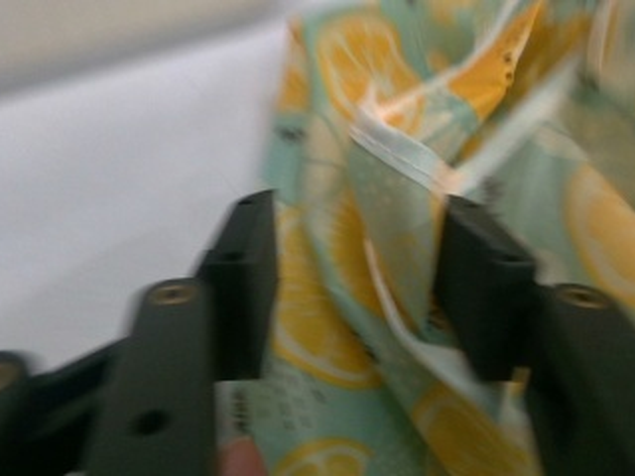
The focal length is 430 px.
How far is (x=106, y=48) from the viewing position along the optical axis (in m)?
0.15

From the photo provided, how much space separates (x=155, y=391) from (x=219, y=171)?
0.10 metres

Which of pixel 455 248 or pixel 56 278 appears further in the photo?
pixel 56 278

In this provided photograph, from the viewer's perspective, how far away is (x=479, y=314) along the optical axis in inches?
3.22

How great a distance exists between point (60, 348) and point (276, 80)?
4.75 inches

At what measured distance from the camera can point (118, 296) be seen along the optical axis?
118 millimetres

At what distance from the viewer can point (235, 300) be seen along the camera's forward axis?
0.265ft

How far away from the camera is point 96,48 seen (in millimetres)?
152

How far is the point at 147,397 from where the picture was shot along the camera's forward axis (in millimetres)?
55

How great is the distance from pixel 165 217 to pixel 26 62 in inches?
2.77

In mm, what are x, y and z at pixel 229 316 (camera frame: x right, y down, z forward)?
(-17, 15, 82)

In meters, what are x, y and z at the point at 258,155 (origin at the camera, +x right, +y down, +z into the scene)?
(-0.020, -0.029, 0.152)

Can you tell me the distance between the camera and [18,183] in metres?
0.13

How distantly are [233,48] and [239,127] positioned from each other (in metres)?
0.04

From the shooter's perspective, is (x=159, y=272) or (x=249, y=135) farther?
(x=249, y=135)

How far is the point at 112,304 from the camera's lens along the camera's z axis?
116mm

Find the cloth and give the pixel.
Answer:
(401, 199)

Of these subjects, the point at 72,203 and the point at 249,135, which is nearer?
the point at 72,203
